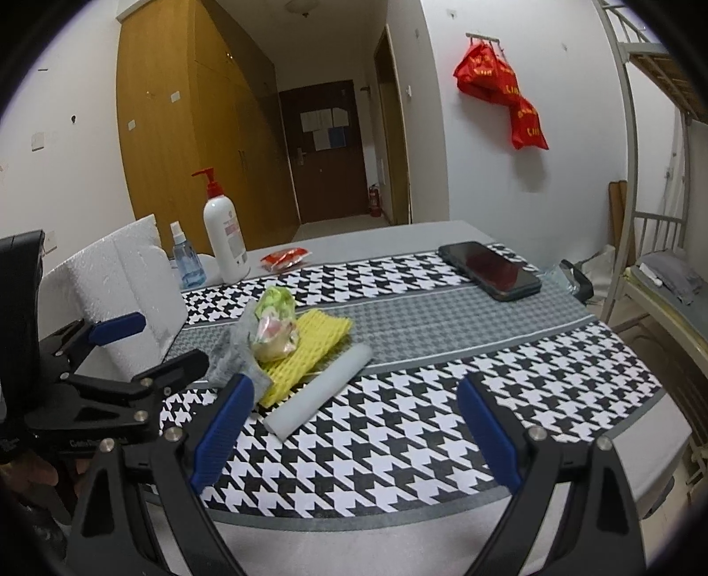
[INFO] the point at [383, 183] vs the point at [157, 259] nearer: the point at [157, 259]
[INFO] closer: the point at [298, 446] or the point at [394, 357]: the point at [298, 446]
[INFO] depth of the point at [346, 102]: 302.5 centimeters
[INFO] lens-to-point at [434, 291] distance: 31.9 centimeters
[INFO] the point at [383, 183] to the point at [394, 357] straight line: 327.1 centimeters
[INFO] the point at [434, 291] distance from the point at [262, 424]: 24.0 centimeters
[INFO] the point at [262, 424] depth from viewpoint: 18.7 centimeters
